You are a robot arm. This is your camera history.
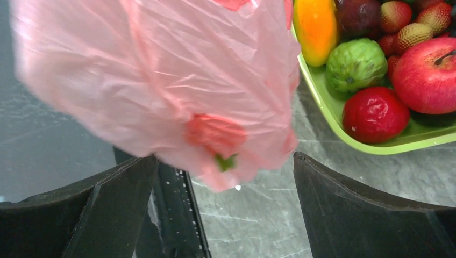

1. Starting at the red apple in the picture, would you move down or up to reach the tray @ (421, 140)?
down
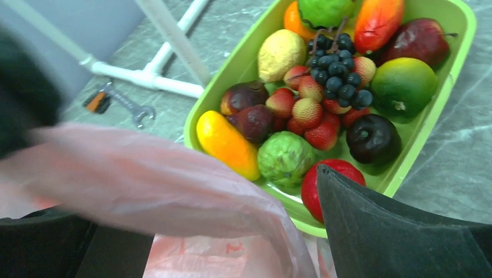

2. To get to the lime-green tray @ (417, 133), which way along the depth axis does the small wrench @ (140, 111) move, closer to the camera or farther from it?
closer
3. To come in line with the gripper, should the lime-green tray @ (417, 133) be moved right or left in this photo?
left
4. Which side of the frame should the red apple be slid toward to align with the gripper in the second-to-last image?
left
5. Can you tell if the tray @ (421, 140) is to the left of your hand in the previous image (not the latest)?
no
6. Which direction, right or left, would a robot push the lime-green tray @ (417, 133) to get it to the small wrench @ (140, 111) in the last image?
left
